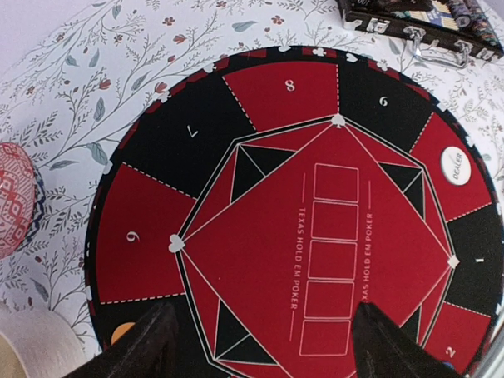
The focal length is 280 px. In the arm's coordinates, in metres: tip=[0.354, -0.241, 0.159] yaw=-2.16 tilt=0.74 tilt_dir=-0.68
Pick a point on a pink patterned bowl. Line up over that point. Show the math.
Pink patterned bowl: pixel (17, 177)
Spot straight below the gripper: (251, 283)
Offset right in the image: about -0.263 m
Offset up in the image: about 0.088 m
Image right, in the arm's axes = (cos(yaw), sin(yaw)) = (cos(-2.16), sin(-2.16)) = (-0.556, -0.831)
Image up, in the arm's axes = (-sin(yaw), cos(yaw)) = (0.831, -0.556)
Move = offset right * image right + offset up * image up = -0.263 * (-0.556, -0.831) + 0.088 * (0.831, -0.556) = (0.219, 0.170) m
New position = tip + move = (0.354, -0.241) + (0.219, 0.170) = (0.573, -0.071) m
Distance to move = sqrt(0.219^2 + 0.170^2) = 0.277 m
Already lined up (within 0.02 m)? 0.277 >= 0.02, so no
